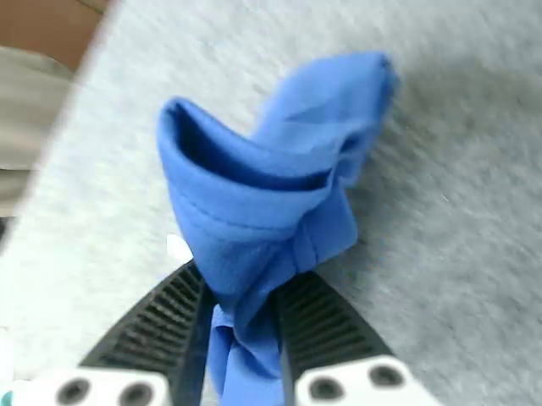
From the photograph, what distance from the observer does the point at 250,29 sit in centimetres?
25.7

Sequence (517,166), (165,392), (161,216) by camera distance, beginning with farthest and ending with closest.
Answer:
(161,216) → (517,166) → (165,392)

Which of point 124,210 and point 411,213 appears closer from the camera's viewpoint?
point 411,213

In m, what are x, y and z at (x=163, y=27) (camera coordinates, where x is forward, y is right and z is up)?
(0.307, -0.082, 0.136)

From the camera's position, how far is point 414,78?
196 mm

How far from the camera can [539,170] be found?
166 mm

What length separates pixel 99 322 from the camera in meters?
0.39

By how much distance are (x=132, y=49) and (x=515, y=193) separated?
30.4cm

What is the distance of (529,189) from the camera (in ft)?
0.55

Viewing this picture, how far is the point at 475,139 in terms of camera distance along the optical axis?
0.18m

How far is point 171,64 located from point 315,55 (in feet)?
0.42

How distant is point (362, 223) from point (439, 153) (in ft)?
0.18

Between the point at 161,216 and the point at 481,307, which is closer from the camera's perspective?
the point at 481,307

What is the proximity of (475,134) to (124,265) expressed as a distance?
0.30 meters

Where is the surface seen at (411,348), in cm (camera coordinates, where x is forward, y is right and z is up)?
(20.2, 7.6, -7.9)

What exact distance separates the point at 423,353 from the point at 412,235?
0.06 meters

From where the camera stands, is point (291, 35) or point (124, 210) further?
point (124, 210)

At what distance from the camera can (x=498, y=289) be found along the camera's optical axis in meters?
0.18

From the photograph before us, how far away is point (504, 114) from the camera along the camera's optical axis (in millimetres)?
173

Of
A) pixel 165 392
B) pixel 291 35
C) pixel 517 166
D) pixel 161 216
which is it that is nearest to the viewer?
pixel 165 392

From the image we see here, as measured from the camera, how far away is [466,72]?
0.597 ft

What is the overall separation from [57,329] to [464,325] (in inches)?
16.99

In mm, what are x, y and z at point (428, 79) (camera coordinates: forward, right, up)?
(192, 81, 59)
